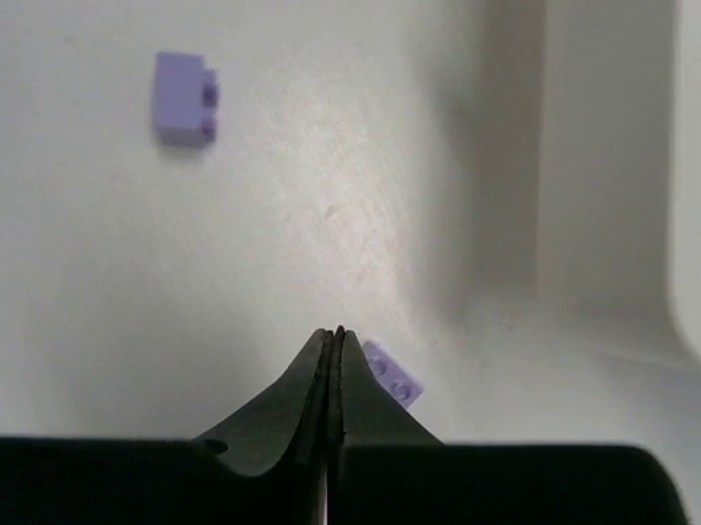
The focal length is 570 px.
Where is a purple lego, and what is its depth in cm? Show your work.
Position in the image: (185, 83)
Endpoints: (153, 97), (216, 102)
Span in the image = √((216 - 153)² + (102 - 97)²) = 63 px
True span ≈ 2.7 cm
Distance from the camera = focal length · true span / span in the image = 570 · 2.7 / 63 = 24.4 cm
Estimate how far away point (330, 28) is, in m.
0.28
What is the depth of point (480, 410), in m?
0.28
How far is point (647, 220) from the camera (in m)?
0.15
